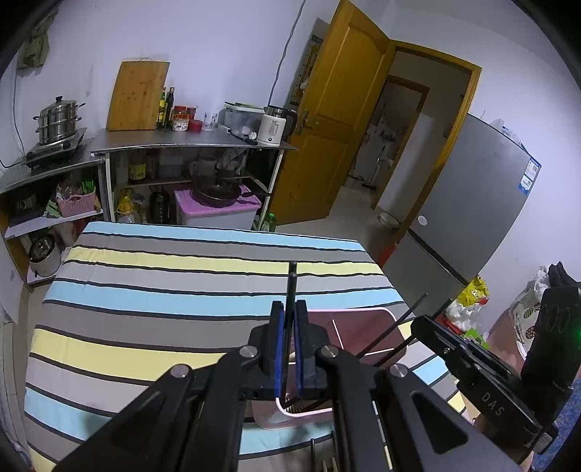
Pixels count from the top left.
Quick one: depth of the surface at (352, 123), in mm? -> 1605 millimeters
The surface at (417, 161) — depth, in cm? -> 235.8 centimeters
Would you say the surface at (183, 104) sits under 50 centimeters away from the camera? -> no
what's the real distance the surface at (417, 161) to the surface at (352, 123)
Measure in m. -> 1.356 meters
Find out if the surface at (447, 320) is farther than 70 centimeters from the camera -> yes
